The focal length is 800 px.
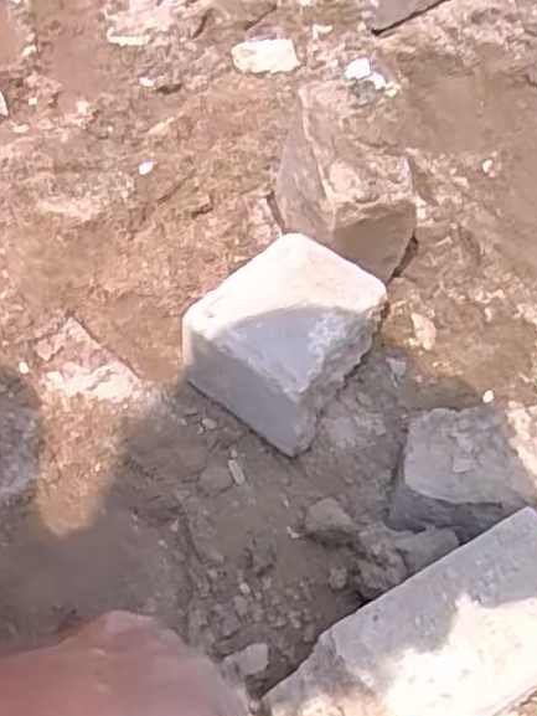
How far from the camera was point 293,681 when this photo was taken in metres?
0.37

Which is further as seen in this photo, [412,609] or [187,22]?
[187,22]

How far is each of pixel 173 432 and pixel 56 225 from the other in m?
0.19

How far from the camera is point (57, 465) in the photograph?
476mm

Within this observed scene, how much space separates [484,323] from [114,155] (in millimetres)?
305

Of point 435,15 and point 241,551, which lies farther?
point 435,15

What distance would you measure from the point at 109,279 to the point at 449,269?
0.24 meters

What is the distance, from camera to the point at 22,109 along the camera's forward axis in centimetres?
64.7

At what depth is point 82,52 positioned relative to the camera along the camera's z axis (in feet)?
2.23

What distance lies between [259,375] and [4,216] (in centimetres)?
25.4

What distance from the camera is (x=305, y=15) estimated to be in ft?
2.34

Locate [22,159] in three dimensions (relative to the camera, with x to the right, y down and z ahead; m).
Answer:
(-0.190, -0.153, 0.611)

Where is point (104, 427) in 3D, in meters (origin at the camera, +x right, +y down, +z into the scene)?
(-0.100, 0.043, 0.488)

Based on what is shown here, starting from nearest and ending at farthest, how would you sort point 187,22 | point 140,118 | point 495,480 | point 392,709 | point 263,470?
point 392,709 → point 495,480 → point 263,470 → point 140,118 → point 187,22

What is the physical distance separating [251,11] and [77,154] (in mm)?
224

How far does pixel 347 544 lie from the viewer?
451 mm

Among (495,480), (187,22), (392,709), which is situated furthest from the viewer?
(187,22)

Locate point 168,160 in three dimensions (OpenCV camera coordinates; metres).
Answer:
(-0.078, -0.152, 0.617)

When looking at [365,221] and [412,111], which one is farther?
[412,111]

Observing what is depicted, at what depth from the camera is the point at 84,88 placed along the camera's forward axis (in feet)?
2.17

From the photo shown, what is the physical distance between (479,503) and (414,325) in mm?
160

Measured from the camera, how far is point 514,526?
0.36 metres

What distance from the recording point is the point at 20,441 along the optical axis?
485mm
